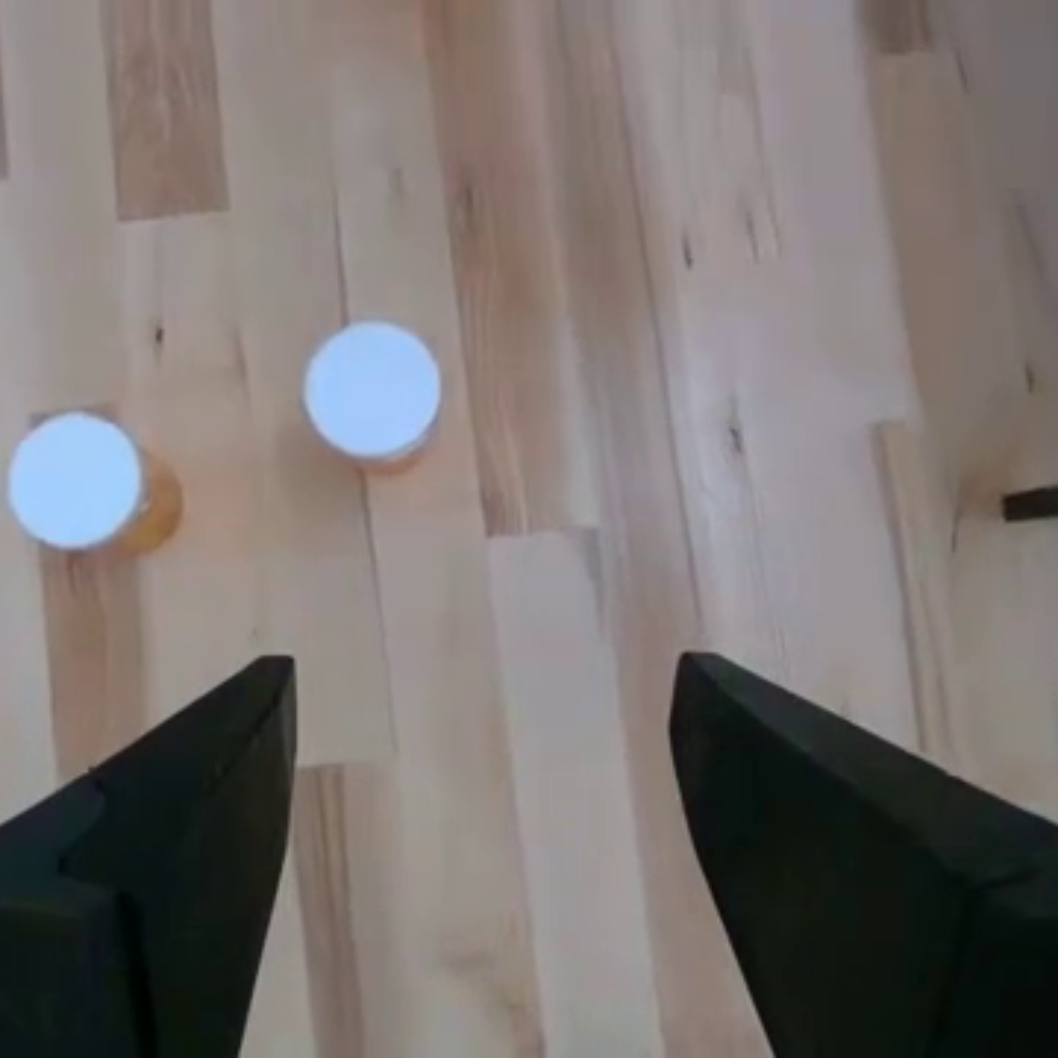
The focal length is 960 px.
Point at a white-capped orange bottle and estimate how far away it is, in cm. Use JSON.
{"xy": [98, 498], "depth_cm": 31.4}
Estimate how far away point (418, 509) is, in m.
0.38
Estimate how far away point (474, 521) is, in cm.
37.6
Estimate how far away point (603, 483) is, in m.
0.38
